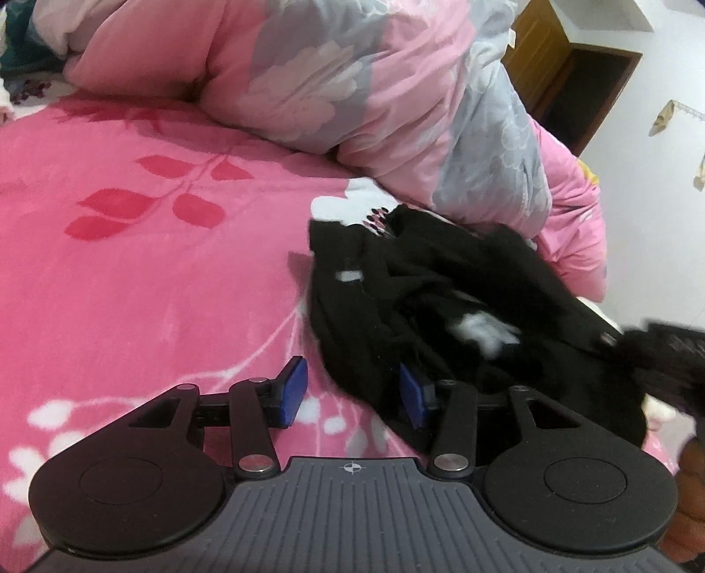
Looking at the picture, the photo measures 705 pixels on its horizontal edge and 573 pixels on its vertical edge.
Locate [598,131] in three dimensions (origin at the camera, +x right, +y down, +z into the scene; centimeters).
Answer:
(149.8, -96.7, 143.2)

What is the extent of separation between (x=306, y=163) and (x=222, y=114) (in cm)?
12.0

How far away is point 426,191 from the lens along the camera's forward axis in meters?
0.448

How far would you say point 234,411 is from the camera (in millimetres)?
82

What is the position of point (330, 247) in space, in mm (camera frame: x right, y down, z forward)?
(-14, -24, 193)

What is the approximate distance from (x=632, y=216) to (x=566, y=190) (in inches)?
43.18

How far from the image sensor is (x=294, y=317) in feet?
0.609

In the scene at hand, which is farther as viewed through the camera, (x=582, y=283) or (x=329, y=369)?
(x=582, y=283)

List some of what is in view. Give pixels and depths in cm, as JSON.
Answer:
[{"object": "crumpled black garment", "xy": [440, 308], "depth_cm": 16.2}, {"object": "brown door", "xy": [539, 53], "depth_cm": 165.7}, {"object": "pink flowered bedspread", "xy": [131, 264], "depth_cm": 14.8}]

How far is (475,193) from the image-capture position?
0.459m

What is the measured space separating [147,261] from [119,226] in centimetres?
3.6

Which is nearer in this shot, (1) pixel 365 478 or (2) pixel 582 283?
(1) pixel 365 478

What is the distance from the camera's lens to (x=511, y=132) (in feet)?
1.379

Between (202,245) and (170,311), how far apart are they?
6.2 centimetres

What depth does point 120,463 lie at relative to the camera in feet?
0.162

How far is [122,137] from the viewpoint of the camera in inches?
8.75

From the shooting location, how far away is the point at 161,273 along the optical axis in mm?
156
